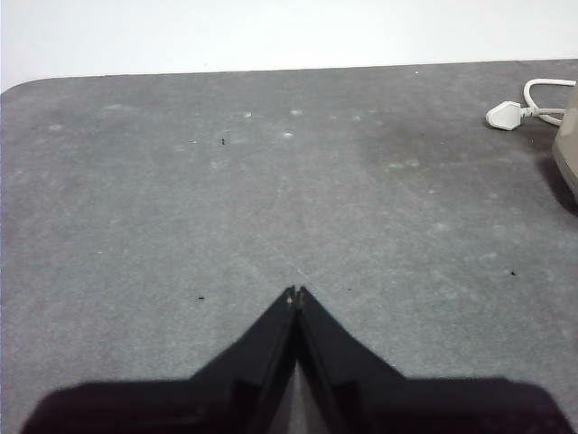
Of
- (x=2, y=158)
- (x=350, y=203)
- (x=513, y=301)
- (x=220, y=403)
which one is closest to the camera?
(x=220, y=403)

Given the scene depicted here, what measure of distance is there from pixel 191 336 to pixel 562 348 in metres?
0.219

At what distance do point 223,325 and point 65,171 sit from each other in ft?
0.897

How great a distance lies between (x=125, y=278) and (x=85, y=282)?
2.8 centimetres

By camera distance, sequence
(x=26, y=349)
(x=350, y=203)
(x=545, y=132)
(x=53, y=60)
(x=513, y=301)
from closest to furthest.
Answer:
(x=26, y=349) → (x=513, y=301) → (x=350, y=203) → (x=545, y=132) → (x=53, y=60)

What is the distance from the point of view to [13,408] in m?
0.214

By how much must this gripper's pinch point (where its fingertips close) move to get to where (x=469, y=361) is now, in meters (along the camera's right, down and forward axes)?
(0.098, 0.052, 0.112)

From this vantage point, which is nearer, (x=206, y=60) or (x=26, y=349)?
(x=26, y=349)

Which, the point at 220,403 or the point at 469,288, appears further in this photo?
the point at 469,288

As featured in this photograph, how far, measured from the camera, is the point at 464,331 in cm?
25.2

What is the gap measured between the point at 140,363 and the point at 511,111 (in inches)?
18.65

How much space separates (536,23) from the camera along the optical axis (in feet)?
2.299

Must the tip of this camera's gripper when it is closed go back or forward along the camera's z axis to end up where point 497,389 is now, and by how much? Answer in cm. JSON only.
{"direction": "back", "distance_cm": 6.8}

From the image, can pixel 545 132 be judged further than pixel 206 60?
No

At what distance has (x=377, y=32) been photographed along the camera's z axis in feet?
2.243

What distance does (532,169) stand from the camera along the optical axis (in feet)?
1.351

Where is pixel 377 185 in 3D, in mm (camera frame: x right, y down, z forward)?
(77, -30, 391)

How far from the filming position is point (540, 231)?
33.1cm

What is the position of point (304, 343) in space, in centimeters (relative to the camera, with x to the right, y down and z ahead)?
(0.2, 3.1, 10.1)

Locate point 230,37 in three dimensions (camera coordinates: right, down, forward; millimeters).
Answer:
(-105, -291, 665)

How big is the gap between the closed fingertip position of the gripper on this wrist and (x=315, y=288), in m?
0.160

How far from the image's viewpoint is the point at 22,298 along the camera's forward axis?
0.910ft

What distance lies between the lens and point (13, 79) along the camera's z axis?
2.177ft

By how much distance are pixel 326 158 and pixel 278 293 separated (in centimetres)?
20.1

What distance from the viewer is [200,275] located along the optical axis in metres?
0.294

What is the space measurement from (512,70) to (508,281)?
0.533 m

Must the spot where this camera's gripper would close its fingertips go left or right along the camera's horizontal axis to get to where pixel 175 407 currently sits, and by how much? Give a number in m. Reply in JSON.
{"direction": "left", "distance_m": 0.016}
